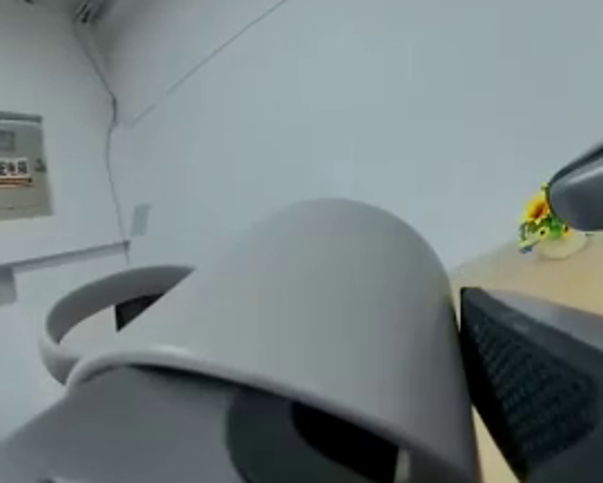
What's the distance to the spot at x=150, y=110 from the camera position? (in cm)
Maybe 192.6 centimeters.

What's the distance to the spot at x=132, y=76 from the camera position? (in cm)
Maybe 196.9 centimeters.

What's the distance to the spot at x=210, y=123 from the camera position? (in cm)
Maybe 169.0 centimeters.

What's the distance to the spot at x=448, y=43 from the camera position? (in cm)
Maybe 99.7 centimeters.

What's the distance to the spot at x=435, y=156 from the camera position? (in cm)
Maybe 114.9 centimeters.

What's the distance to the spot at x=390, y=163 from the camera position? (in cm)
Maybe 124.9 centimeters.

